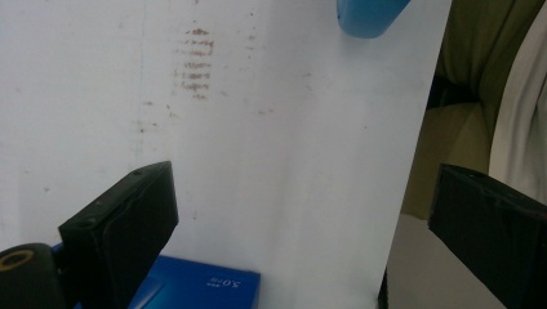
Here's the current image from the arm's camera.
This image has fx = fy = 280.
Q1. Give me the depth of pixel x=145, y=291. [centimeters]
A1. approx. 27.9 centimeters

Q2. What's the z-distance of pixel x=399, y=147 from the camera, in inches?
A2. approx. 11.3 inches

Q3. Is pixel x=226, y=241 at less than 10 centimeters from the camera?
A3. nope

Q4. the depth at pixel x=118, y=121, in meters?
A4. approx. 0.315 meters

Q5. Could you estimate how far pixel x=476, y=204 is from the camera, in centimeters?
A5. approx. 7.2 centimeters

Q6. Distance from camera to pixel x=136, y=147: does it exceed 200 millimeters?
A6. yep

